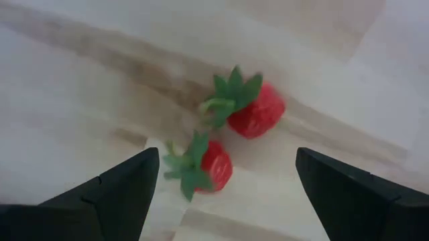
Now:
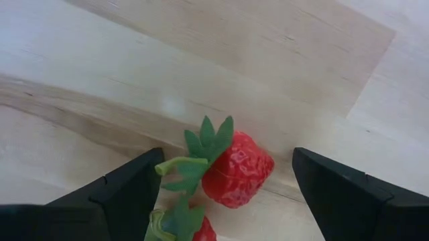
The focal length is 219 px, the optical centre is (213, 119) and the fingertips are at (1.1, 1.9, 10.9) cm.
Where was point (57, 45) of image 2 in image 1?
out of view
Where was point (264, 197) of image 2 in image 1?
[275, 133]
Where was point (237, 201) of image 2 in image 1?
[253, 135]
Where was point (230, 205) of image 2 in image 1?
[247, 137]
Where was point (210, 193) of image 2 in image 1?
[233, 127]
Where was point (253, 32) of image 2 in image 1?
out of view
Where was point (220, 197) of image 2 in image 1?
[240, 130]
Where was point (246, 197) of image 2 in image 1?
[261, 132]
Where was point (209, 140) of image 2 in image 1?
[237, 87]
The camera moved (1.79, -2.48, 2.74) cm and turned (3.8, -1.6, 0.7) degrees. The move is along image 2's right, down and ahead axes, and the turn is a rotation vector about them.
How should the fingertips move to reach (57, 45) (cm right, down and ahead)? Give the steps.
In image 1: out of view, so can't triangulate
Depth by eye ~ 9.3 cm
Right of the camera = (x - centre x) * depth / focal length = (57 - 213) * 9.3 / 219 = -6.6 cm
Down from the camera = (y - centre y) * depth / focal length = (45 - 119) * 9.3 / 219 = -3.1 cm
From the fingertips = (right, down, depth) - fingertips = (-6.6, -3.1, 9.3) - (1.1, 1.9, 10.9) = (-7.7, -5.0, -1.6) cm
Would the fingertips close on that exact spot? no
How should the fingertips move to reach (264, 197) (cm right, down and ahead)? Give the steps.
In image 1: (275, 133)
Lens distortion: small
With the camera's turn undone = (275, 133) rotated by (-3.8, 1.6, -0.7) degrees = (282, 147)
Disparity in y = 147 - 197 = -50 px
Pixels from centre = 147 - 119 = 28 px
Depth = (focal length * move down - pixels from centre * move ahead) / disparity = (219 * (-2.48) - 28 * 2.74) / (-50) = (-543.12 - 76.72) / (-50) = -619.84 / (-50) = 12.4 cm
Right of the camera = (x - centre x) * depth / focal length = (264 - 213) * 12.4 / 219 = 2.9 cm
Down from the camera = (y - centre y) * depth / focal length = (197 - 119) * 12.4 / 219 = 4.4 cm
From the fingertips = (right, down, depth) - fingertips = (2.9, 4.4, 12.4) - (1.1, 1.9, 10.9) = (1.8, 2.5, 1.5) cm
Would the fingertips close on that exact spot? no
